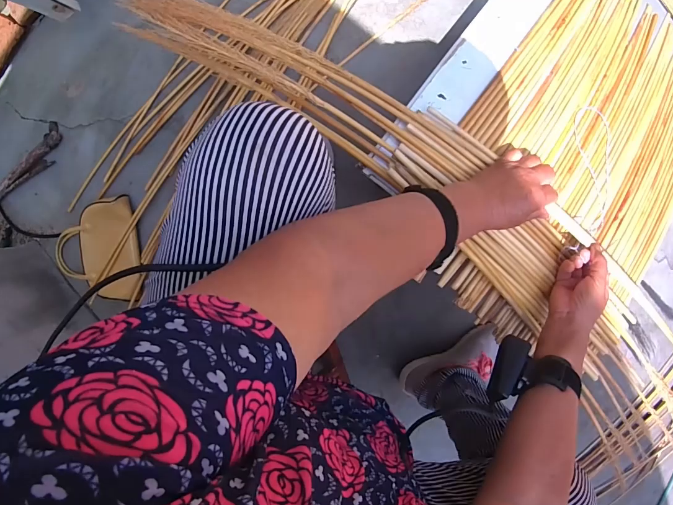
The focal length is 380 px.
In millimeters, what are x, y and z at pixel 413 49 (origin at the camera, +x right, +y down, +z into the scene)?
(156, -394, 655)

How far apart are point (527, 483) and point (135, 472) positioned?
12.91 inches

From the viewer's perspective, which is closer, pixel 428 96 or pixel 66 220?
pixel 428 96

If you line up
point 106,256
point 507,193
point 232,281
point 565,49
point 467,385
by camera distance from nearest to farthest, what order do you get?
point 232,281 < point 507,193 < point 565,49 < point 467,385 < point 106,256

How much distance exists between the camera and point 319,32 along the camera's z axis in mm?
639

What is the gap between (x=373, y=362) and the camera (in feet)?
2.444

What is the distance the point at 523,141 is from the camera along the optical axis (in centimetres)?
43.8

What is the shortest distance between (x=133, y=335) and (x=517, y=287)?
0.438 metres

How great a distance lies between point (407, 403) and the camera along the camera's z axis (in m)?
0.755

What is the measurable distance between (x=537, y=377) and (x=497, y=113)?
0.314 m

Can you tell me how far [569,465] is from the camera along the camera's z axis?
0.905ft

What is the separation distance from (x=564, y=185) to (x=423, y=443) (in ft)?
2.077

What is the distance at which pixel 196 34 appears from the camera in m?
0.387

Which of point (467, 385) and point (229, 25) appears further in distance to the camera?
point (467, 385)

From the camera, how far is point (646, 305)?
420mm

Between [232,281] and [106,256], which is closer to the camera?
[232,281]

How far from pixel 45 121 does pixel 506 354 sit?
3.303 feet

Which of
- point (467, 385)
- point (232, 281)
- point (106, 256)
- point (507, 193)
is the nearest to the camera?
point (232, 281)

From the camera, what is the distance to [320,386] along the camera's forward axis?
1.074ft

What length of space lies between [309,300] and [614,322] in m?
0.516

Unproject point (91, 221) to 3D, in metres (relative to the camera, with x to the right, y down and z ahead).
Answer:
(-0.494, -0.078, 0.665)

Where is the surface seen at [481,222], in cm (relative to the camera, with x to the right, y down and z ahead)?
(14.6, -3.3, 36.8)

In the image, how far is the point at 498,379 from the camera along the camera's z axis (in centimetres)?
36.2
